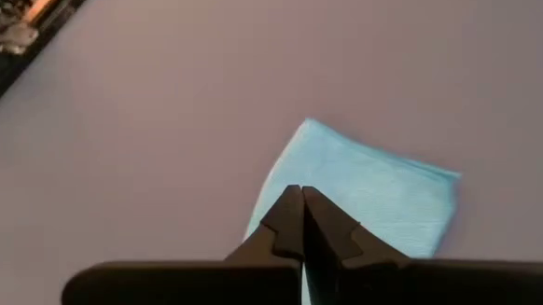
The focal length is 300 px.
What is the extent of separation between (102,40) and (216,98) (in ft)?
1.035

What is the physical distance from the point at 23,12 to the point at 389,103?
0.658 metres

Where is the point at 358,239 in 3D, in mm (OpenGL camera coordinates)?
(19, -19, -67)

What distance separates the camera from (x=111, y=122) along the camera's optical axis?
1.410 feet

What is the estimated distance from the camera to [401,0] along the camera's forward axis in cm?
34.8

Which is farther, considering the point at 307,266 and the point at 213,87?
the point at 213,87

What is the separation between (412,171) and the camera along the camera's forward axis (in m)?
0.257

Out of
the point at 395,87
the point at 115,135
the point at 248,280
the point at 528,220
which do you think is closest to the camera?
the point at 248,280

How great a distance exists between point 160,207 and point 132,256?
2.28 inches

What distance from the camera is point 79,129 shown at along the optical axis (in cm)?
44.7

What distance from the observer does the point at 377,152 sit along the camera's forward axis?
27.4cm

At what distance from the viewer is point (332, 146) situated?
286mm

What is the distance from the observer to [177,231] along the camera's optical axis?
31.5 centimetres

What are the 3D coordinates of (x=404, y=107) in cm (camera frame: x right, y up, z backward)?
(12.7, 4.3, -28.8)

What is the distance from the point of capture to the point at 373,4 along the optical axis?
1.181ft

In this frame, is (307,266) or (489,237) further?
(489,237)

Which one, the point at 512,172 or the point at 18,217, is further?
the point at 18,217

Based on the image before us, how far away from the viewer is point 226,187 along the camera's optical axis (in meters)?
0.319

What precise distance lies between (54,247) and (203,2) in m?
0.410

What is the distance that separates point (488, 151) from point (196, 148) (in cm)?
28.7

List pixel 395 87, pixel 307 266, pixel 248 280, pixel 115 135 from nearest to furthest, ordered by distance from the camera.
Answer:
pixel 248 280 → pixel 307 266 → pixel 395 87 → pixel 115 135

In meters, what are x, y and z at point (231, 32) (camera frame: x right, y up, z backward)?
(-0.057, 0.171, -0.426)

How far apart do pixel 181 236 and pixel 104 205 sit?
4.91 inches
